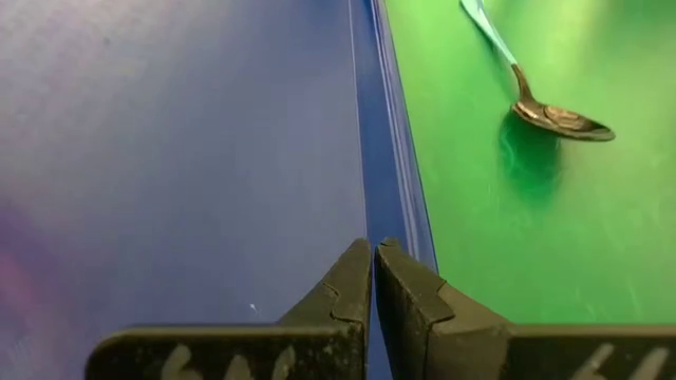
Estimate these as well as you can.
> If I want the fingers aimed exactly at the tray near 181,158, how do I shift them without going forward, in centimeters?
left 9.1, then up 1.3
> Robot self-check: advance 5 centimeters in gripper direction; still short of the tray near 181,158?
Yep
